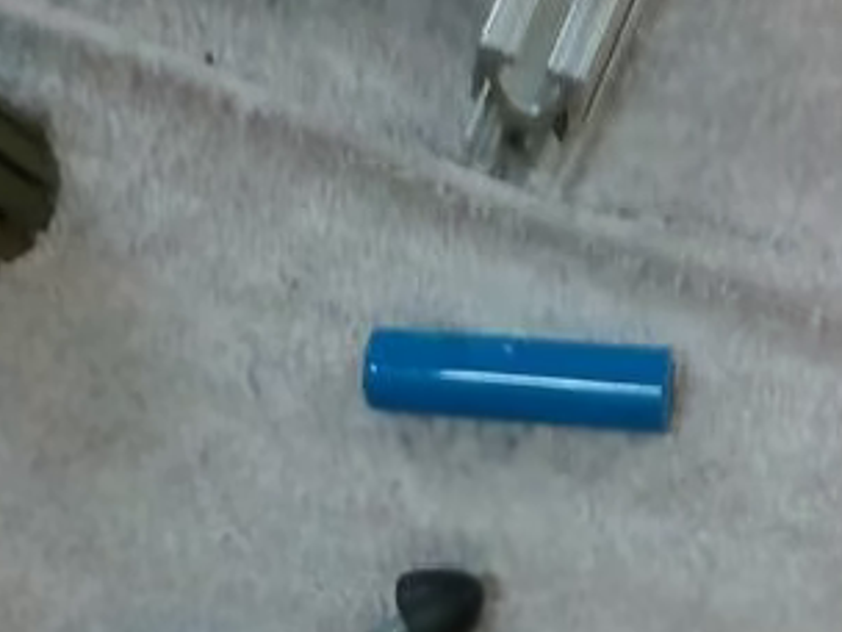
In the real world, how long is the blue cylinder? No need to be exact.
6 centimetres.

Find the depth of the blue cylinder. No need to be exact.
Approximately 35 centimetres.

